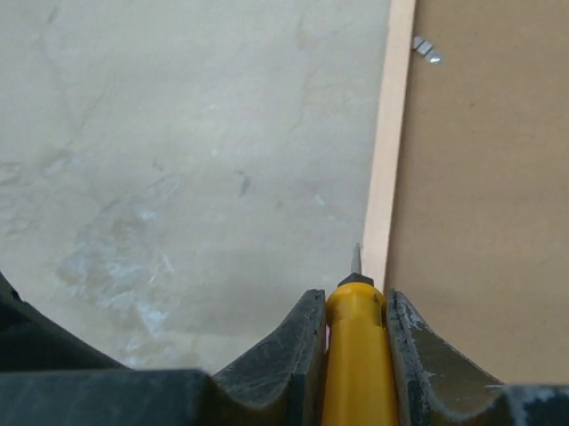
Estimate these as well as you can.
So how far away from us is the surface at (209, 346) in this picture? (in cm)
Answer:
Roughly 32 cm
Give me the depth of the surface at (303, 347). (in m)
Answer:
Roughly 0.10 m
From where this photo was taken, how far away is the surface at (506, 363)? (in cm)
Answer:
Roughly 24 cm
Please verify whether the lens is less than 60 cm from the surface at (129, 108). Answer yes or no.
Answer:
Yes
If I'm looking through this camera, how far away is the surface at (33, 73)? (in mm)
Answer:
Roughly 431 mm
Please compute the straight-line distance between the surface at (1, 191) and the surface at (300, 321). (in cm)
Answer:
Roughly 38 cm
